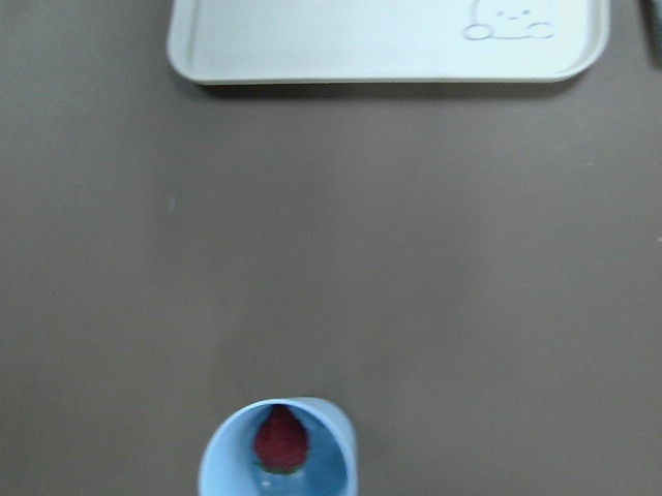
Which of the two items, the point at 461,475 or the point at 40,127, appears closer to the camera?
the point at 461,475

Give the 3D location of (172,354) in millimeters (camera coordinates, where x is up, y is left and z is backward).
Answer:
(-75, 111, -331)

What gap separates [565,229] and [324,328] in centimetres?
16.7

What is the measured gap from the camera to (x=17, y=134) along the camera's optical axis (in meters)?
0.383

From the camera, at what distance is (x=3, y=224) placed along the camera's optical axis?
37.1 cm

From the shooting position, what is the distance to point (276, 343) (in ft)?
1.054

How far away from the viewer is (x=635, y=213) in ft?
0.978

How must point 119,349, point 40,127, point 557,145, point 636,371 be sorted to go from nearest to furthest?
point 636,371
point 557,145
point 119,349
point 40,127

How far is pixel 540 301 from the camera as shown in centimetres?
29.9

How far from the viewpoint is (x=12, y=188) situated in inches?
14.76

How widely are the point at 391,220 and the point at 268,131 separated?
112mm

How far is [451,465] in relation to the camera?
29.1 cm

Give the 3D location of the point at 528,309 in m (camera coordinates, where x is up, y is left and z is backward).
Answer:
(-0.039, -0.122, -0.299)

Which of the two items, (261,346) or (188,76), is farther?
(188,76)

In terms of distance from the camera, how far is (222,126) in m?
0.354

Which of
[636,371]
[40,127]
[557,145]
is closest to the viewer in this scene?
[636,371]

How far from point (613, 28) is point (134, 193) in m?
0.355

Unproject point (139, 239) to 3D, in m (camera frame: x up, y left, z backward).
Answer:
(0.005, 0.141, -0.350)

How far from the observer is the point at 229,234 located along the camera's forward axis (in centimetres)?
34.0

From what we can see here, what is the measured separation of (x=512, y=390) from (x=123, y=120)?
338 millimetres

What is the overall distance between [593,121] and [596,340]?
14.1cm

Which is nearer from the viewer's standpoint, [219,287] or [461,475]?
[461,475]

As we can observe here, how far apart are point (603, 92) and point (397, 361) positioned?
222 millimetres
